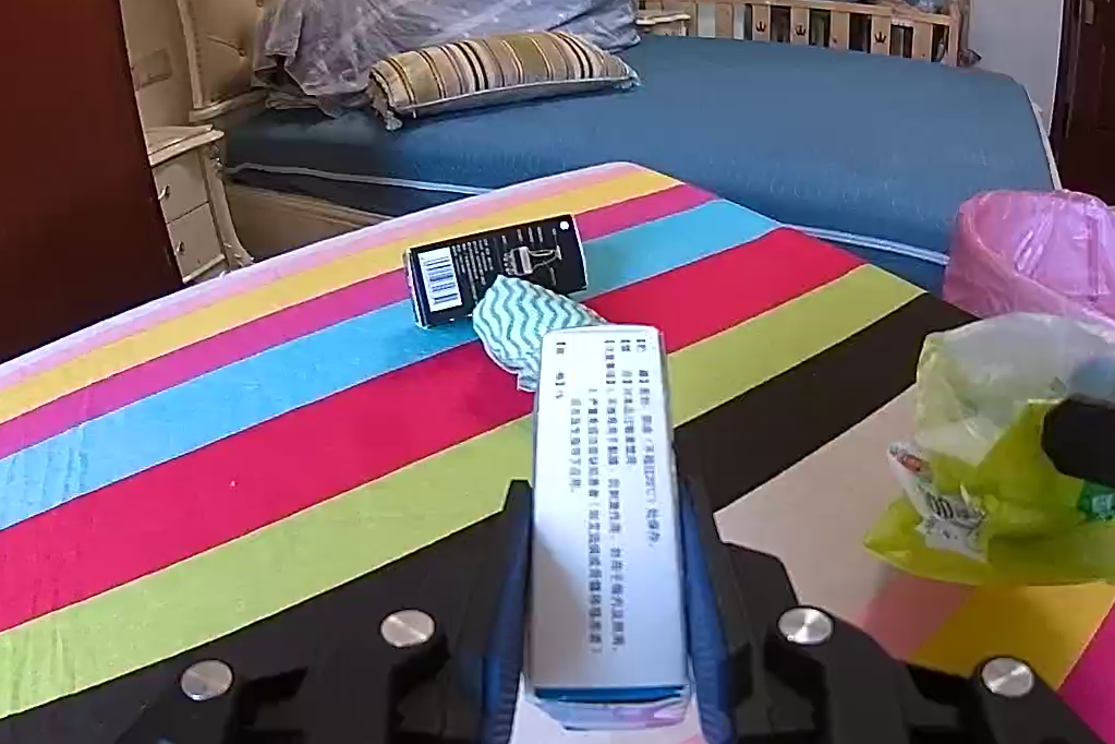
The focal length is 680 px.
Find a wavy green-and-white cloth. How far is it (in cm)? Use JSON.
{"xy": [519, 319], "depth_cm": 27.7}
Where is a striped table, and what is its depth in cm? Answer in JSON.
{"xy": [121, 493], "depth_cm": 23.3}
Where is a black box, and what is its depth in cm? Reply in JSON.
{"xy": [497, 270], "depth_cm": 31.7}
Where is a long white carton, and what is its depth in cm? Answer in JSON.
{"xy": [601, 493], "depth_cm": 11.2}
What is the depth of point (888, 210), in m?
0.83
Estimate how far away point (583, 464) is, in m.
0.12
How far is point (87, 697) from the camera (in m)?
0.15
